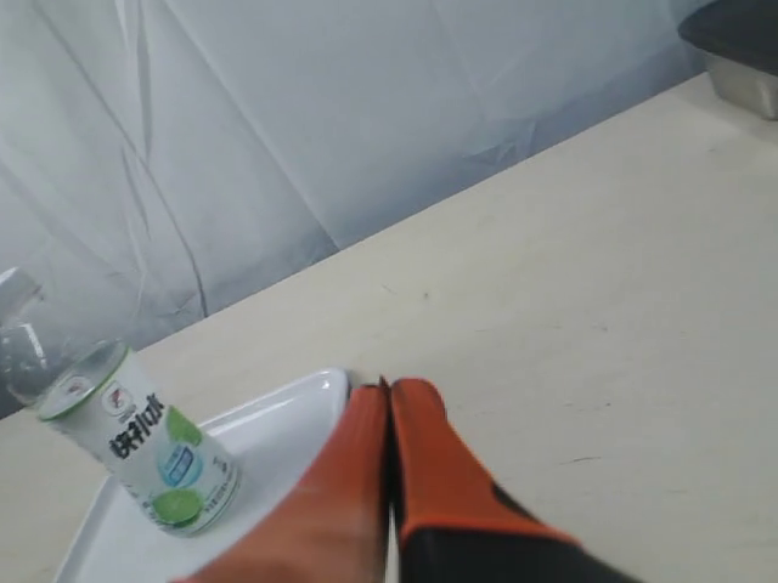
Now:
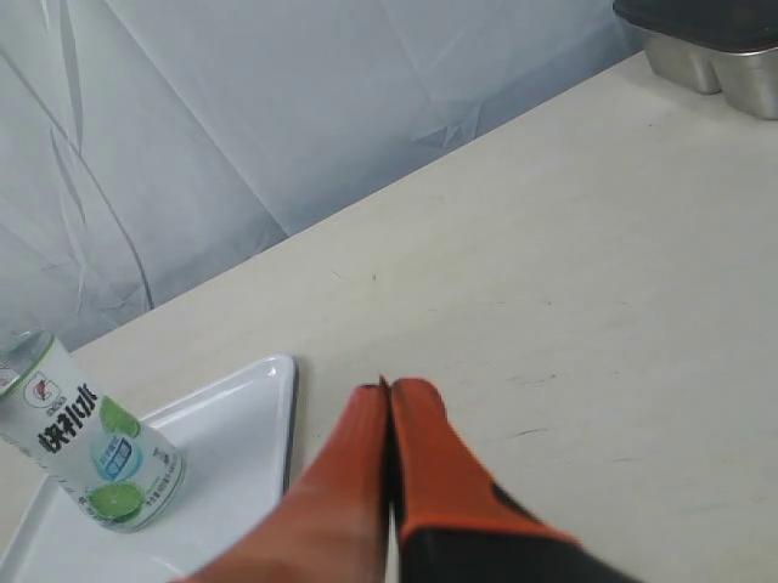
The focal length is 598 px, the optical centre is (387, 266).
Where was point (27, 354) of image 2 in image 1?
[103, 363]
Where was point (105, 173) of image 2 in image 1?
[168, 185]
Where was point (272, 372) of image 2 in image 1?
[326, 385]
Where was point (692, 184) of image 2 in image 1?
[757, 213]
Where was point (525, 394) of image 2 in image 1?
[582, 423]
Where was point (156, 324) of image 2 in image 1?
[211, 332]
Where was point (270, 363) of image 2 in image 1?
[323, 377]
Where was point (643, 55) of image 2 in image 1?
[706, 76]
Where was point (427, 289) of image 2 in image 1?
[480, 310]
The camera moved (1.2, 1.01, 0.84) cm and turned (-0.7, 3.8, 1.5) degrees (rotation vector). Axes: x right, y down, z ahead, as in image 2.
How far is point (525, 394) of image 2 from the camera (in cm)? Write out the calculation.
Same point in image 1: (582, 423)
Lens distortion: small
With the camera's turn undone = (582, 423) rotated by (0.7, -3.8, -1.5) degrees = (542, 408)
Disparity in x = 542 − 525 = 17 px
Pixels from centre = 542 − 387 = 155 px
Depth = (focal length × move right − pixels from centre × move ahead) / disparity = (598 × 1.2 − 155 × 0.84) / 17 = (717.6 − 130.2) / 17 = 587.4 / 17 = 34.6 cm
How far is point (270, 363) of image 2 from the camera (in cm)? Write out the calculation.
Same point in image 1: (323, 377)
Lens distortion: small
With the camera's turn undone = (323, 377) rotated by (0.7, -3.8, -1.5) degrees = (286, 373)
Disparity in x = 286 − 270 = 16 px
Pixels from centre = 286 − 387 = -101 px
Depth = (focal length × move right − pixels from centre × move ahead) / disparity = (598 × 1.2 − (-101) × 0.84) / 16 = (717.6 − (-84.84)) / 16 = 802.44 / 16 = 50.2 cm
